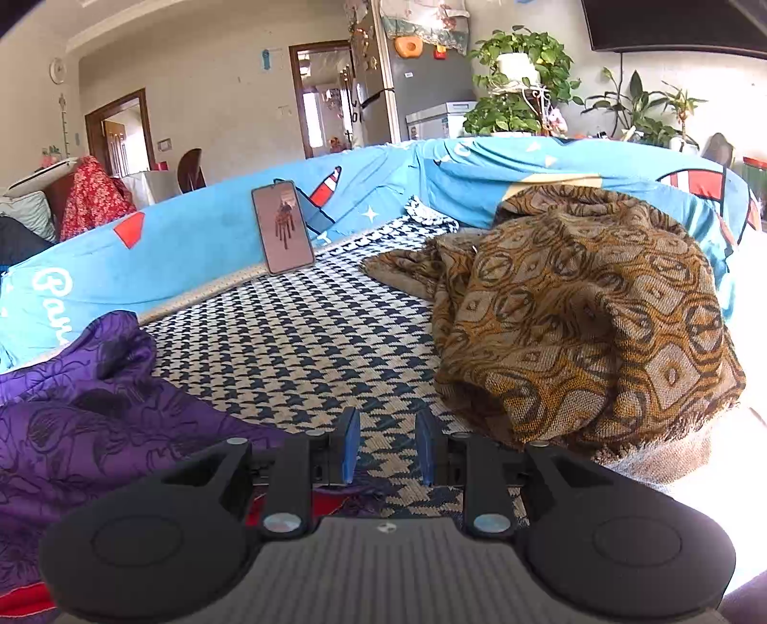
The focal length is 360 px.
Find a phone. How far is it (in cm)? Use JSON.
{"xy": [283, 231], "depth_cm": 53.7}
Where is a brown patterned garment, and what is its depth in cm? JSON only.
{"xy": [575, 312], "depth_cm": 18.2}
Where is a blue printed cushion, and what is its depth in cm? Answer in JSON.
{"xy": [192, 250], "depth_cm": 50.4}
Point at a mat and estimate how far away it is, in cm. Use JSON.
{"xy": [307, 336], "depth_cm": 34.5}
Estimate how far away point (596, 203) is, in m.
0.305
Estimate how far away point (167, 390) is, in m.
0.254
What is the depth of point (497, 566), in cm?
4.6
